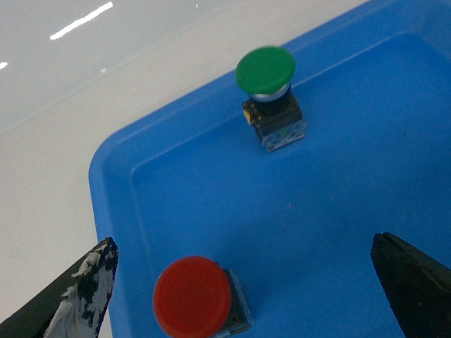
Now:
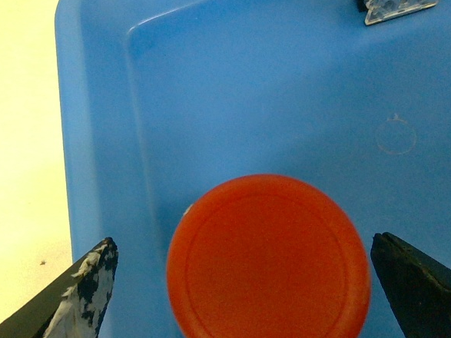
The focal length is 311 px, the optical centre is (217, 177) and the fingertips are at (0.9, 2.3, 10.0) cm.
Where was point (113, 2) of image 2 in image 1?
[121, 157]
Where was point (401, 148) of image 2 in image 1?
[295, 223]
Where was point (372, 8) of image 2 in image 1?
[266, 145]
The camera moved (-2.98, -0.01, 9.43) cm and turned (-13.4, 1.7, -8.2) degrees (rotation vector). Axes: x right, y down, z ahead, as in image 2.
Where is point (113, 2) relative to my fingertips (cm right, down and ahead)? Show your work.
Match in image 1: (121, 157)
Lens distortion: small
Without the rotation = (121, 157) rotated by (13.4, -1.7, 8.2) degrees = (115, 66)
Parallax in y = 66 - 2 = 64 px
Pixels from centre = 66 - 177 = -111 px
Depth = (focal length · move down - pixels from centre · move ahead) / parallax = (311 · (-0.01) - (-111) · 9.43) / 64 = (-3.11 - (-1046.73)) / 64 = 1043.62 / 64 = 16.3 cm
Right of the camera = (x - centre x) · depth / focal length = (113 - 217) · 16.3 / 311 = -5.5 cm
Down from the camera = (y - centre y) · depth / focal length = (2 - 177) · 16.3 / 311 = -9.2 cm
Offset = (right, down, depth) - fingertips = (-5.5, -9.2, 16.3) - (0.9, 2.3, 10.0) = (-6.4, -11.5, 6.3) cm
Between the fingers? no
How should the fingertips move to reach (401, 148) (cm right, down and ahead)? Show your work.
Match in image 1: (295, 223)
Lens distortion: small
Without the rotation = (295, 223) rotated by (13.4, -1.7, 8.2) degrees = (282, 160)
Parallax in x = 282 - 401 = -119 px
Pixels from centre = 282 - 217 = 65 px
Depth = (focal length · move right - pixels from centre · move ahead) / parallax = (311 · (-2.98) - 65 · 9.43) / (-119) = (-926.78 - 612.95) / (-119) = -1539.73 / (-119) = 12.9 cm
Right of the camera ≈ 7.8 cm
Down from the camera ≈ -1.2 cm
Offset = (right, down, depth) - fingertips = (7.8, -1.2, 12.9) - (0.9, 2.3, 10.0) = (6.9, -3.5, 2.9) cm
Between the fingers? no
